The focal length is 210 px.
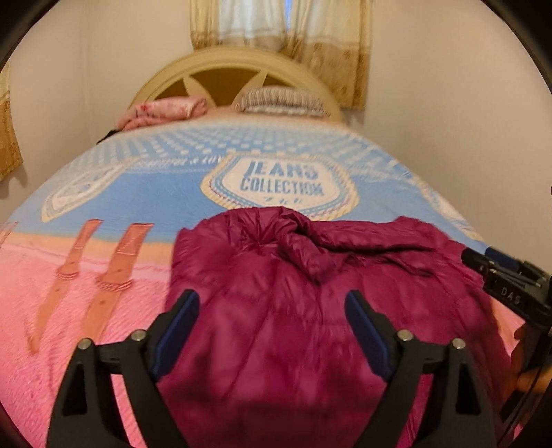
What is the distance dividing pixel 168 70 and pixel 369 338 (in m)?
1.90

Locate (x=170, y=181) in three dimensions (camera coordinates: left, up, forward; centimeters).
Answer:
(21.9, 11.7, 42.0)

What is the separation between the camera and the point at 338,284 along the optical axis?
19.8 centimetres

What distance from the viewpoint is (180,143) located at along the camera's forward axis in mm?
647

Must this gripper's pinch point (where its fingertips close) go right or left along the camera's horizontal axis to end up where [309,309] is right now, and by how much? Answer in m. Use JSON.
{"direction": "right", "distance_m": 0.035}

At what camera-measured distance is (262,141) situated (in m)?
0.67

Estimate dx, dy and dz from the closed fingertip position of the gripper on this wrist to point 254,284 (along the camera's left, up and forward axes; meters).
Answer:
(0.014, -0.011, 0.056)

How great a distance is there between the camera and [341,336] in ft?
0.52

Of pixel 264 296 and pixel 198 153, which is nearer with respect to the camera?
pixel 264 296

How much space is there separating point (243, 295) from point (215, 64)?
1.71m

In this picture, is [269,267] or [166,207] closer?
[269,267]

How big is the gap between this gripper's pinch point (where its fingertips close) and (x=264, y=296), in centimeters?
5.1

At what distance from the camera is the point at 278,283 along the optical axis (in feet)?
0.63

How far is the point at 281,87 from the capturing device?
1248mm

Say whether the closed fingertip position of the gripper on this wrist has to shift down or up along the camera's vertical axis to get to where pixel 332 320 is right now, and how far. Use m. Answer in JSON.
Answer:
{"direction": "down", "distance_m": 0.041}

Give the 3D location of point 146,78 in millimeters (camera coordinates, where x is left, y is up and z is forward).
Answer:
(1017, 1284, 1148)

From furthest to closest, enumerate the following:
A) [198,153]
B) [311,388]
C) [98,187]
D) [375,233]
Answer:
[198,153], [98,187], [375,233], [311,388]

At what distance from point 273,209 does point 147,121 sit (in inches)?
45.15

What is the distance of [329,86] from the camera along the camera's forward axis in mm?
1337

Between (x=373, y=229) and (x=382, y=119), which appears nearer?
(x=373, y=229)

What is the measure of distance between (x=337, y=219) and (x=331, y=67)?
1.60 metres

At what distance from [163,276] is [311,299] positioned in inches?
6.87

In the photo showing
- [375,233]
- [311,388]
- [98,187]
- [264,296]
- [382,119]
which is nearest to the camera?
[311,388]

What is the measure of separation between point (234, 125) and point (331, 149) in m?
0.49

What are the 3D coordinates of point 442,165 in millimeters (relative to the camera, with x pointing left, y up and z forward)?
(-1293, 511, 1111)

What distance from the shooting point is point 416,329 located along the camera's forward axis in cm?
15.1

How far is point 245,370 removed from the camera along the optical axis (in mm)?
128
